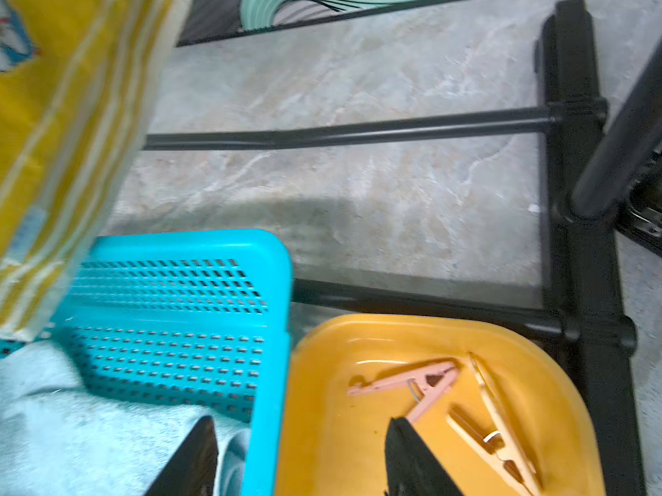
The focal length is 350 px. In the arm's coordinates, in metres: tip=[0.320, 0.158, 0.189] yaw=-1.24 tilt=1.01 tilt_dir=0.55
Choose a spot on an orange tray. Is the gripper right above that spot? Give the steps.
Orange tray: at (328, 469)
Spot straight below the gripper: (383, 444)
Offset right in the picture: about -0.040 m
Offset up in the picture: about -0.015 m
Picture right, in the arm's axes = (cos(yaw), sin(yaw)) = (cos(-1.24), sin(-1.24)) = (0.325, -0.946)
Picture up, in the arm's axes = (-sin(yaw), cos(yaw)) = (0.946, 0.325)
Move = offset right * picture right + offset up * picture up = -0.040 * (0.325, -0.946) + (-0.015) * (0.946, 0.325) = (-0.027, 0.033) m
Target = tip + move = (0.320, 0.158) + (-0.027, 0.033) = (0.293, 0.191) m
Distance to move = sqrt((-0.027)^2 + 0.033^2) = 0.043 m
Lined up (within 0.02 m)? 0.043 >= 0.02, so no
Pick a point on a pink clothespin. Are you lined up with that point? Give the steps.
Pink clothespin: at (436, 389)
Spot straight below the gripper: (383, 444)
Offset right in the picture: about 0.040 m
Offset up in the picture: about 0.032 m
Picture right, in the arm's axes = (cos(yaw), sin(yaw)) = (cos(-1.24), sin(-1.24)) = (0.325, -0.946)
Picture up, in the arm's axes = (-sin(yaw), cos(yaw)) = (0.946, 0.325)
Move = offset right * picture right + offset up * picture up = 0.040 * (0.325, -0.946) + 0.032 * (0.946, 0.325) = (0.043, -0.027) m
Target = tip + move = (0.320, 0.158) + (0.043, -0.027) = (0.363, 0.131) m
Distance to move = sqrt(0.043^2 + (-0.027)^2) = 0.051 m
Lined up (within 0.02 m)? 0.051 >= 0.02, so no
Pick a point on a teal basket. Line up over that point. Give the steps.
Teal basket: at (269, 265)
Spot straight below the gripper: (383, 444)
Offset right in the picture: about -0.050 m
Offset up in the picture: about 0.094 m
Picture right, in the arm's axes = (cos(yaw), sin(yaw)) = (cos(-1.24), sin(-1.24)) = (0.325, -0.946)
Picture up, in the arm's axes = (-sin(yaw), cos(yaw)) = (0.946, 0.325)
Move = offset right * picture right + offset up * picture up = -0.050 * (0.325, -0.946) + 0.094 * (0.946, 0.325) = (0.073, 0.078) m
Target = tip + move = (0.320, 0.158) + (0.073, 0.078) = (0.393, 0.236) m
Distance to move = sqrt(0.073^2 + 0.078^2) = 0.107 m
Lined up to begin with (within 0.02 m)? 0.107 >= 0.02, so no
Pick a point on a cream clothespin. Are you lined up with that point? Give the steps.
Cream clothespin: at (493, 443)
Spot straight below the gripper: (383, 444)
Offset right in the picture: about 0.069 m
Offset up in the picture: about 0.001 m
Picture right, in the arm's axes = (cos(yaw), sin(yaw)) = (cos(-1.24), sin(-1.24)) = (0.325, -0.946)
Picture up, in the arm's axes = (-sin(yaw), cos(yaw)) = (0.946, 0.325)
Move = offset right * picture right + offset up * picture up = 0.069 * (0.325, -0.946) + 0.001 * (0.946, 0.325) = (0.023, -0.065) m
Target = tip + move = (0.320, 0.158) + (0.023, -0.065) = (0.343, 0.093) m
Distance to move = sqrt(0.023^2 + (-0.065)^2) = 0.069 m
Lined up (within 0.02 m)? 0.069 >= 0.02, so no
